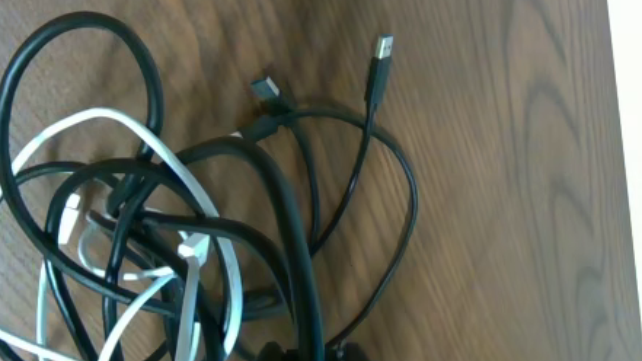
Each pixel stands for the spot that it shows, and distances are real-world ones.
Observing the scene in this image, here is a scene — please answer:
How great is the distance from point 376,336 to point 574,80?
0.928ft

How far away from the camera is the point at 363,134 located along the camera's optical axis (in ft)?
1.055

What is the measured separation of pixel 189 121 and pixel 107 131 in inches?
1.70

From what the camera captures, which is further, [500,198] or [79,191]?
[500,198]

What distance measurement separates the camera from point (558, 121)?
16.74 inches

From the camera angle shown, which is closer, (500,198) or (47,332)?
(47,332)

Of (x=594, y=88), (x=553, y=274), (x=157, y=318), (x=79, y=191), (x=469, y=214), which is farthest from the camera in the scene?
(x=553, y=274)

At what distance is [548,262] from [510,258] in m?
0.063

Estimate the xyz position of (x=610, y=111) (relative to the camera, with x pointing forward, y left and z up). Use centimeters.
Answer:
(46.3, -28.1, 6.7)

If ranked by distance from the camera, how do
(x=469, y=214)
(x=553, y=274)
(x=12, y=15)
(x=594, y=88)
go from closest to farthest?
(x=12, y=15)
(x=469, y=214)
(x=594, y=88)
(x=553, y=274)

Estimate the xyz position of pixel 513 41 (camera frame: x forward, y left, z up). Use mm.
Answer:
(372, -149, 107)

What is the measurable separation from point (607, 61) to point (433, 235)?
9.42 inches

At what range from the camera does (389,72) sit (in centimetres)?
32.1

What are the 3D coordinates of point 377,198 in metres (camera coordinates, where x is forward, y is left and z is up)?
(0.343, -0.041, -0.013)

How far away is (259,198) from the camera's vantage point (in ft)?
0.966

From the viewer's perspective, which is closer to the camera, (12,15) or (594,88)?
(12,15)

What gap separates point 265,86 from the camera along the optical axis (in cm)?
27.3

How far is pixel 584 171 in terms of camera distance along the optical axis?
1.531 feet

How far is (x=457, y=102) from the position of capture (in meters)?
0.359

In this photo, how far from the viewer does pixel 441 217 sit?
1.252 ft

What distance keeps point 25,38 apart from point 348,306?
0.863ft

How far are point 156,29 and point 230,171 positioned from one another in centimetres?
8.6

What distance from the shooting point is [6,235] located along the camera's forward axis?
0.751 ft
